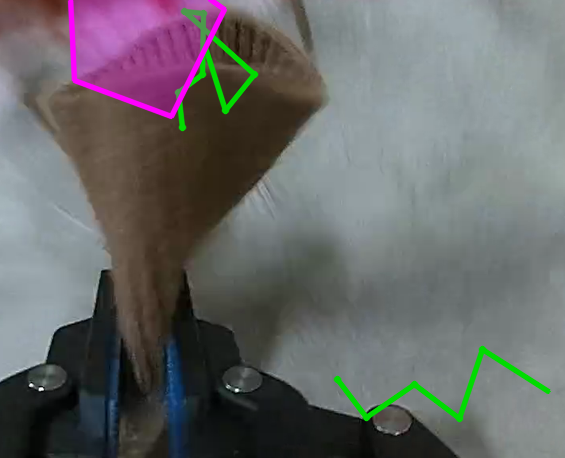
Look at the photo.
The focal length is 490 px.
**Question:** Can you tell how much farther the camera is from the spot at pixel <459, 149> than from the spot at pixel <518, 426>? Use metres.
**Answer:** 0.027 metres

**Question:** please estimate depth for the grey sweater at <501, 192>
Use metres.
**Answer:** 0.176 metres

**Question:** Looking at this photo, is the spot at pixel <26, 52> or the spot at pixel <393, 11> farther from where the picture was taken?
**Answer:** The spot at pixel <26, 52>

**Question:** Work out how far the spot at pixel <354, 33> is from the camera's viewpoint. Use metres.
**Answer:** 0.199 metres

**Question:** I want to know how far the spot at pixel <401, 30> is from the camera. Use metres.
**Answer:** 0.195 metres

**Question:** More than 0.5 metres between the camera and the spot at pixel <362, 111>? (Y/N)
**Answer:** N

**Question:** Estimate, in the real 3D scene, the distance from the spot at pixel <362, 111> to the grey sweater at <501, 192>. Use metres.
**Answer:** 0.067 metres

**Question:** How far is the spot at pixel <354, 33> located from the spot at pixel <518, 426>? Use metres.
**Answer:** 0.172 metres

